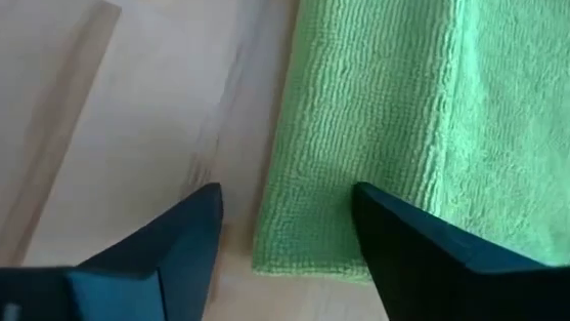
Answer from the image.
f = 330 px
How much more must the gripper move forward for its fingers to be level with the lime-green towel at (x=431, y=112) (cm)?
Roughly 1.1 cm.
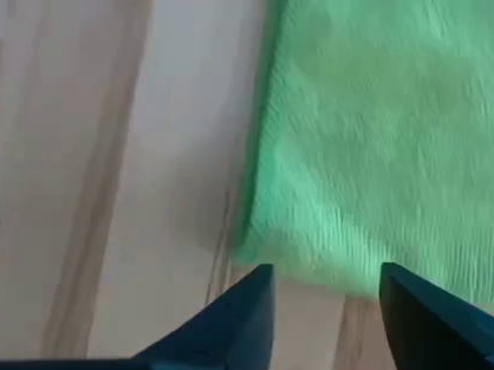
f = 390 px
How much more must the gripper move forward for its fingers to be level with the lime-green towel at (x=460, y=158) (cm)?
Roughly 5.6 cm.
